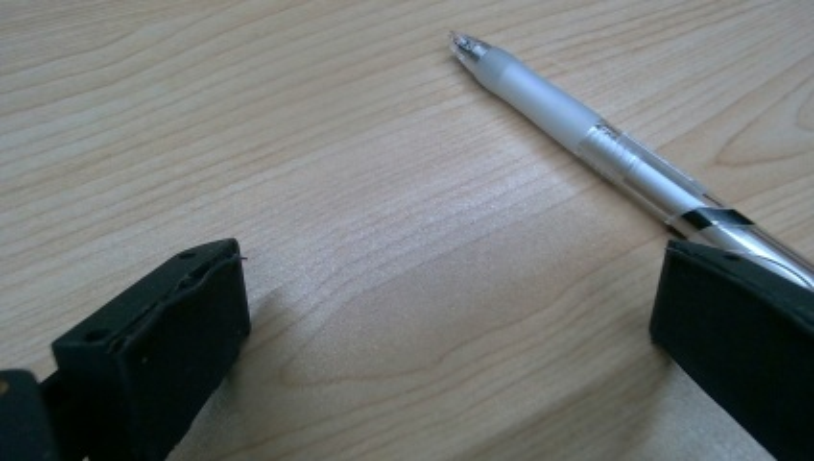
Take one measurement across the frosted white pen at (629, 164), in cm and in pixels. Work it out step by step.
Real size ≈ 1.2 cm
Opposite edges: (616, 183), (642, 147)
Size in the image = sqrt((642 - 616)^2 + (183 - 147)^2) = 44 px
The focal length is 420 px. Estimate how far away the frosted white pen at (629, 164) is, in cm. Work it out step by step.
Depth = focal length * real size / size in the image = 420 * 1.2 / 44 = 11.5 cm
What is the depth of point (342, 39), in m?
0.140
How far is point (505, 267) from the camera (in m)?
0.104
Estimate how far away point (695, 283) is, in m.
0.074
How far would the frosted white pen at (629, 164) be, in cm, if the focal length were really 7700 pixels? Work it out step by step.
Depth = focal length * real size / size in the image = 7700 * 1.2 / 44 = 210.0 cm
